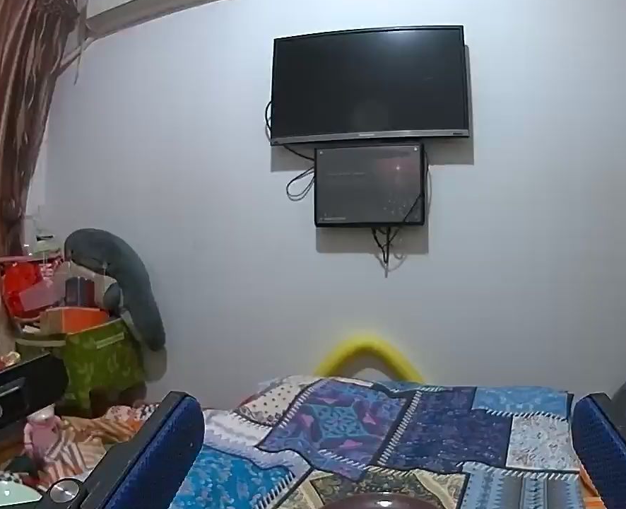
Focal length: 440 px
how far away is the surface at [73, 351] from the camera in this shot 142.3 centimetres
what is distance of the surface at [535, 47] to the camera 136.0 centimetres
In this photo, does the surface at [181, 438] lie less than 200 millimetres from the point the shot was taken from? yes
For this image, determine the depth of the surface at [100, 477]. 7.9 centimetres
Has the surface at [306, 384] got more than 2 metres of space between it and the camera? no
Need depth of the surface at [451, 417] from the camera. 73.4 centimetres
